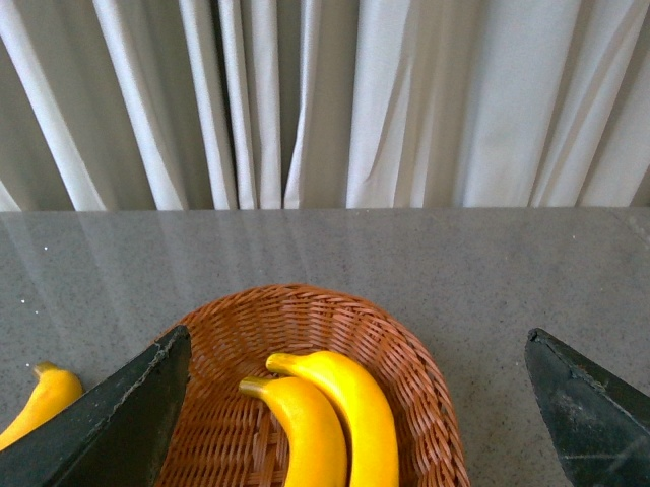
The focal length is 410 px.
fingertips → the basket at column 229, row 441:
10 in.
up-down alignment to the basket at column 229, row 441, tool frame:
9 in down.
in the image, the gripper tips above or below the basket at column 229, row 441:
Above.
